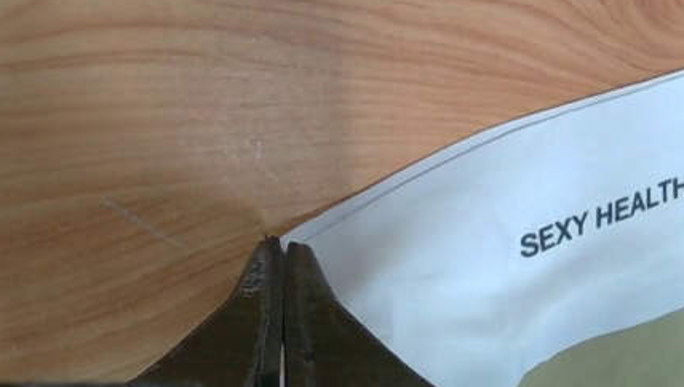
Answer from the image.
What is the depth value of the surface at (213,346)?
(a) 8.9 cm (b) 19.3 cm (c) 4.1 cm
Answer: a
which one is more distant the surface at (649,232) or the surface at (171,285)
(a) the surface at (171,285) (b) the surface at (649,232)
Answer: b
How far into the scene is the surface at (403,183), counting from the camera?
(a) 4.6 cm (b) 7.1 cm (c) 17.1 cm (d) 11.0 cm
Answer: c
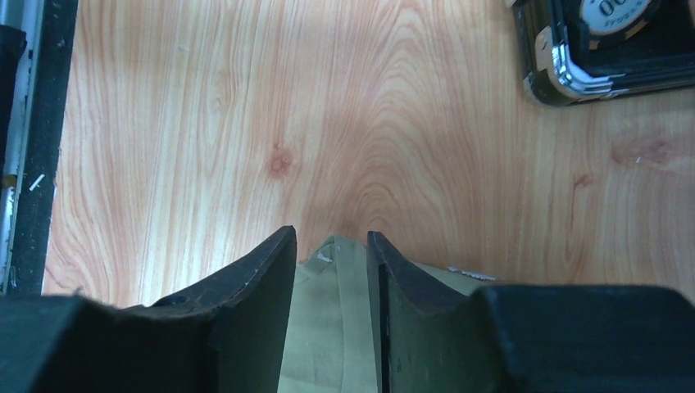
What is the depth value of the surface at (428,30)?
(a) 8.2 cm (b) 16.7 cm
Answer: b
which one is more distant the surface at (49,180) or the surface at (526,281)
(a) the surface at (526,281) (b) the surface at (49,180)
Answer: b
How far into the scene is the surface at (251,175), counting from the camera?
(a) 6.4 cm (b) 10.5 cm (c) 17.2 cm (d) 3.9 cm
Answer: c
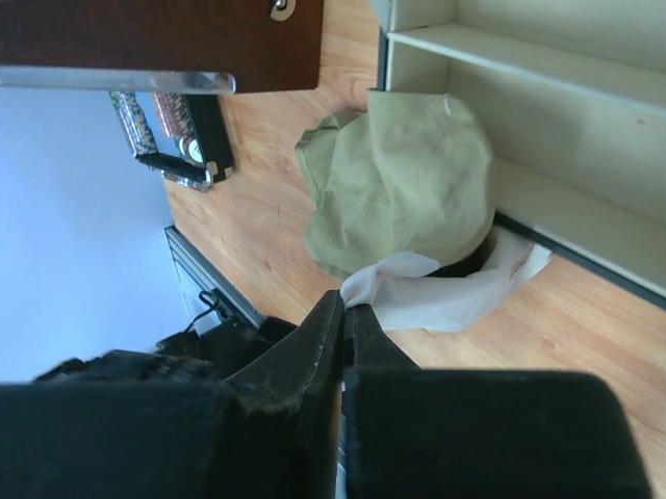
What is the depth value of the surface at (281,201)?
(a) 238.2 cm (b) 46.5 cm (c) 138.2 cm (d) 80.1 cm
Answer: b
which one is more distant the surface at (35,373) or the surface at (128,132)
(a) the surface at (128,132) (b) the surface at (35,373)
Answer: b
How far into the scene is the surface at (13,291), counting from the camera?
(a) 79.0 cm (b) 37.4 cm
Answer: a
